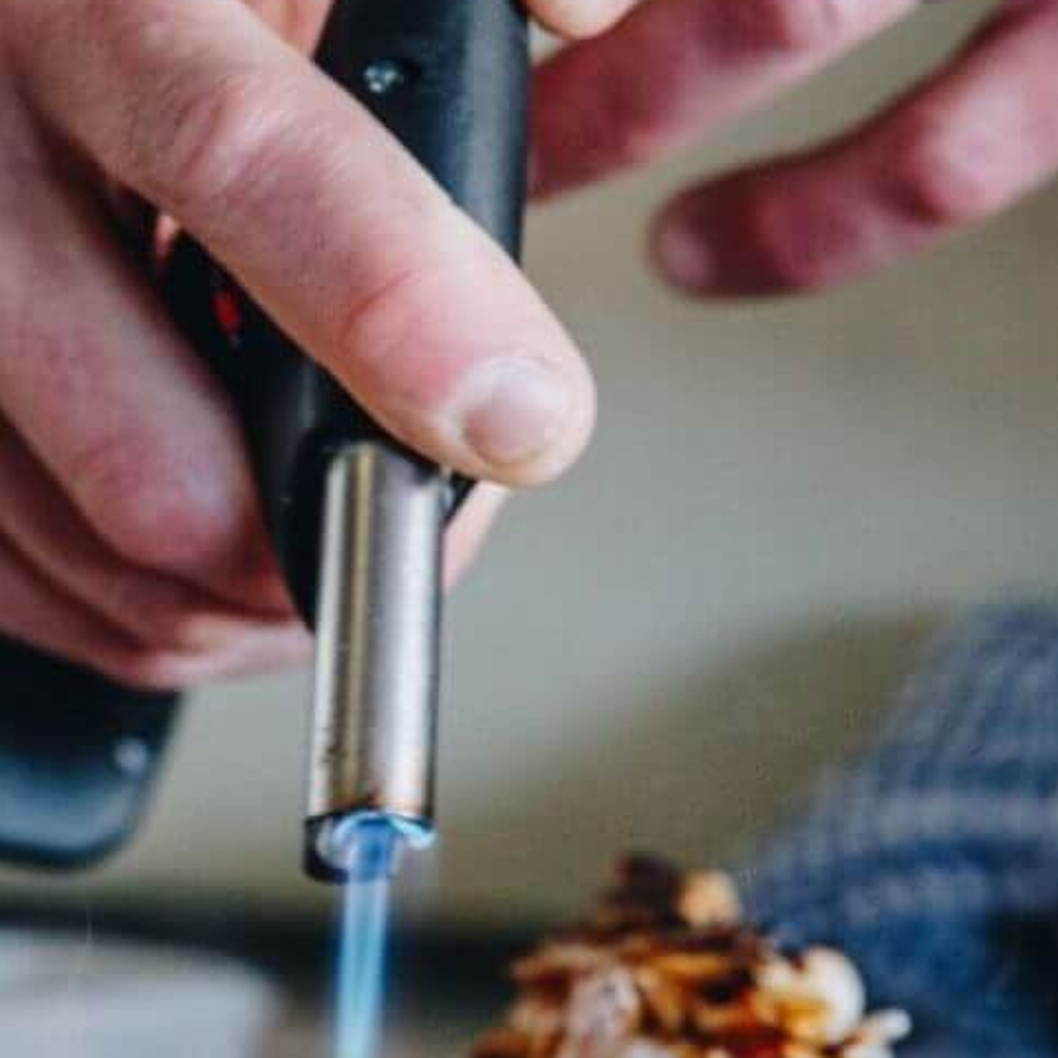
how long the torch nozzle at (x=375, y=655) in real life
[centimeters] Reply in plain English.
That's around 5cm.
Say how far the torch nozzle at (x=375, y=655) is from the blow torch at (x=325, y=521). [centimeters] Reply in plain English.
Best guess: 3cm.
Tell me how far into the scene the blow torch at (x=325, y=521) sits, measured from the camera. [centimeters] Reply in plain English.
About 64cm.
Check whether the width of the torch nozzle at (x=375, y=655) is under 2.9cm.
yes
